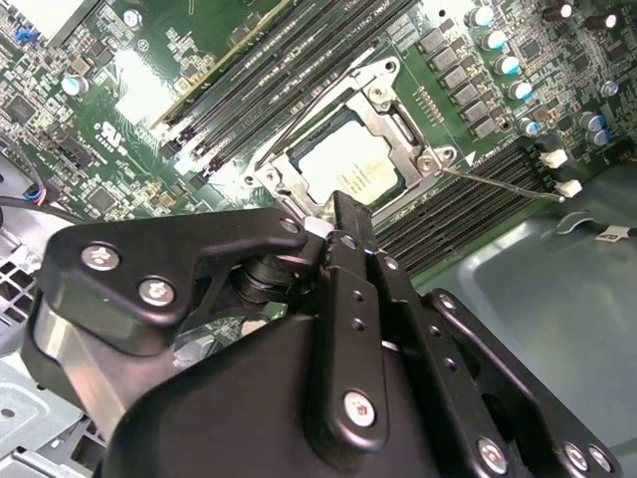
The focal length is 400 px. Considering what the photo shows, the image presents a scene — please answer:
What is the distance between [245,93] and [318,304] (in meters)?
0.141

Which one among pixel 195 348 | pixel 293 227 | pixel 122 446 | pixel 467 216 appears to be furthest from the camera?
pixel 195 348

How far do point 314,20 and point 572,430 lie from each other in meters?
0.184

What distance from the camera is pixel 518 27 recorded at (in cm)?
18.8

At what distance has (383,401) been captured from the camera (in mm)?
66

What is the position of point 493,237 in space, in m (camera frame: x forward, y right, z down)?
(0.239, 0.107, 0.000)

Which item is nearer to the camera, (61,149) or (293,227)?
(293,227)

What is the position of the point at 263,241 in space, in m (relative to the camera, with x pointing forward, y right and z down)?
(0.102, -0.014, 0.001)

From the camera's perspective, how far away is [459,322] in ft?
0.360

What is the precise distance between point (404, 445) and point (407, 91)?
0.175 metres

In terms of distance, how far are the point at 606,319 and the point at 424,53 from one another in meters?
0.145

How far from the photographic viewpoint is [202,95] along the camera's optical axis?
0.199 m

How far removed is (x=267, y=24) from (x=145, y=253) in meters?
0.151

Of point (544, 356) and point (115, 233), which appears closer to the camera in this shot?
point (115, 233)

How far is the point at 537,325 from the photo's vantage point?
18.3 cm

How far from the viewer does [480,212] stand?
22.7 cm

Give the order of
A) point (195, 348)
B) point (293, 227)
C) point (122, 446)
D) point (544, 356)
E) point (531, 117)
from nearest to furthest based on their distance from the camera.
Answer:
point (122, 446), point (293, 227), point (544, 356), point (531, 117), point (195, 348)

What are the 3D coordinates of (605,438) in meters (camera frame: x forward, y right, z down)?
(0.130, 0.096, 0.067)

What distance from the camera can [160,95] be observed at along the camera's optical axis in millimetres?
201

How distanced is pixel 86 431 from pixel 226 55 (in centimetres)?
22.7

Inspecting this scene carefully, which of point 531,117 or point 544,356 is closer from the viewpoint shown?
point 544,356

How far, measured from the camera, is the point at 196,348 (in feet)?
0.985

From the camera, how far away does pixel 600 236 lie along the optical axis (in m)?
0.192
